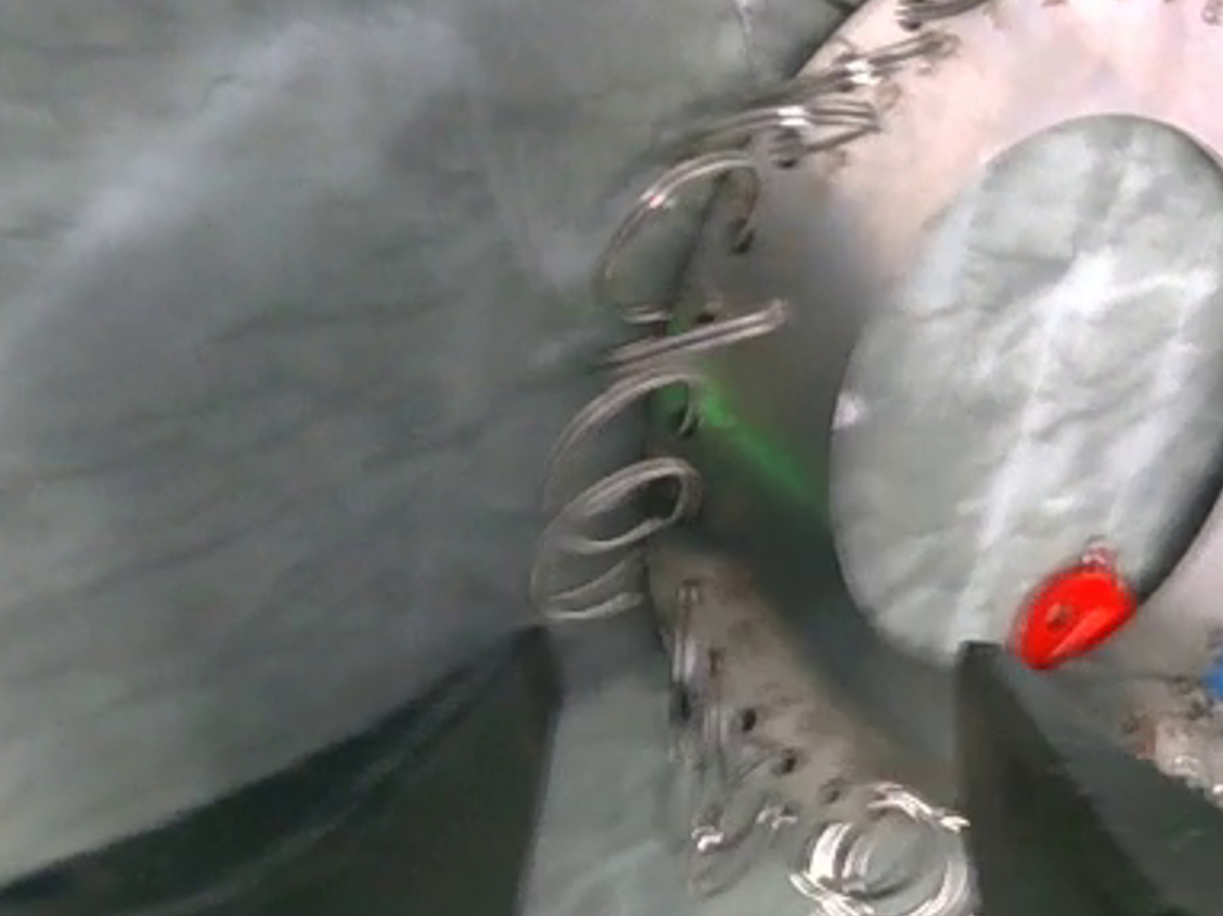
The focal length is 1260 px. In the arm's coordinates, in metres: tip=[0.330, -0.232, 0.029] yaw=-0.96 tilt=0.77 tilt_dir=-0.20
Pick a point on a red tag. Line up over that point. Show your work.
Red tag: at (1083, 600)
Where the gripper would land: (677, 606)
Gap right in the image ~ 0.075 m
Gap up in the image ~ -0.018 m
Image right, in the arm's axes = (cos(yaw), sin(yaw)) = (cos(-0.96), sin(-0.96)) = (0.574, -0.819)
Image up, in the arm's axes = (-sin(yaw), cos(yaw)) = (0.819, 0.574)
Move = gap right * image right + gap up * image up = 0.075 * (0.574, -0.819) + (-0.018) * (0.819, 0.574) = (0.028, -0.072) m
New position = tip + move = (0.330, -0.232) + (0.028, -0.072) = (0.358, -0.304) m
Length of the move = sqrt(0.028**2 + (-0.072)**2) = 0.077 m
Lined up to begin with (within 0.02 m)? 0.077 >= 0.02, so no
